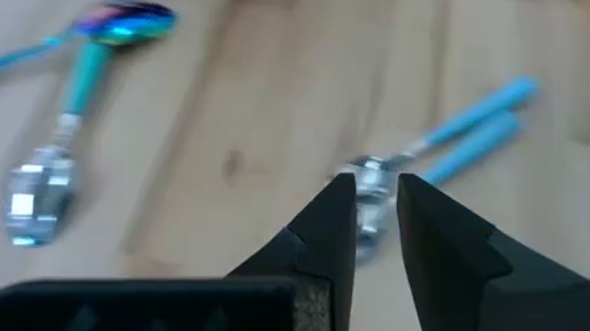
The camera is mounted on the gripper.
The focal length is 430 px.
Input: Calculate the gripper-frame translation, excluding approach, that aligns the gripper with the iridescent spoon located at (126, 22). Measure in millimeters. Positive means left and down.
Output: [166, -14]
Input: does the gripper's pointing line pass within 51 millimetres of the pale blue handle located at (509, 97)
Write 1 for yes and 0 for no.
Output: 0
Input: How much farther forward along the approach axis is the teal-green handle located at (93, 58) than the fingertips? Measure in millimeters.
Output: 201
Input: Should the TCP slide left or right to align with the teal-green handle located at (93, 58)?
Output: left
Input: The iridescent spoon located at (126, 22): how far in front of the fingers, along the direction the hand points? Measure in millimeters.
Output: 218
